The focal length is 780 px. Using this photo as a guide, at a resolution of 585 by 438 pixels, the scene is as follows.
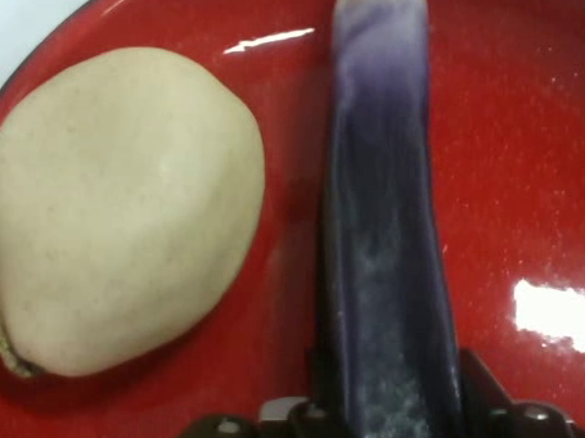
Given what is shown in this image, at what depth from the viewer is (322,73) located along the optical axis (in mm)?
266

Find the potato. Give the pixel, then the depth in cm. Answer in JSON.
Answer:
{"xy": [115, 207], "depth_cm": 18.2}

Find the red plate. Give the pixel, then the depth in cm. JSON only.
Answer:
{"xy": [570, 172], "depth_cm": 24.4}

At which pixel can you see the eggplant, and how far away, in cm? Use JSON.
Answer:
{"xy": [386, 252], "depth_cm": 18.9}

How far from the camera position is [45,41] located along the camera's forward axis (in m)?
0.24

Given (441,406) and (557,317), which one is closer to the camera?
(441,406)

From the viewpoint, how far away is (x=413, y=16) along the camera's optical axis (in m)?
0.23

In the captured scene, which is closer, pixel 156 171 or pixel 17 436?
pixel 156 171

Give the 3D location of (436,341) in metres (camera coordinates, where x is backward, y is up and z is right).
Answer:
(-0.173, -0.027, 0.032)

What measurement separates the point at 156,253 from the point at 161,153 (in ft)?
0.08

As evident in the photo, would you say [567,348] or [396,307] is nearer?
[396,307]

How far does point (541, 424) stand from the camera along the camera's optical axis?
0.428ft

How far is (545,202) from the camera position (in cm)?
24.1

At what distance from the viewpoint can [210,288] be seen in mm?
205

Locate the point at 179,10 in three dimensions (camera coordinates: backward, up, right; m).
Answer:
(-0.257, 0.068, -0.037)

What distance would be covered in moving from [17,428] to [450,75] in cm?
17.3

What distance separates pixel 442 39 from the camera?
0.26 metres

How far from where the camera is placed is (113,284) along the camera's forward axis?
0.18 meters

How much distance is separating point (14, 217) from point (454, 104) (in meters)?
0.14

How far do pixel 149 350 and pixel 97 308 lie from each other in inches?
1.13
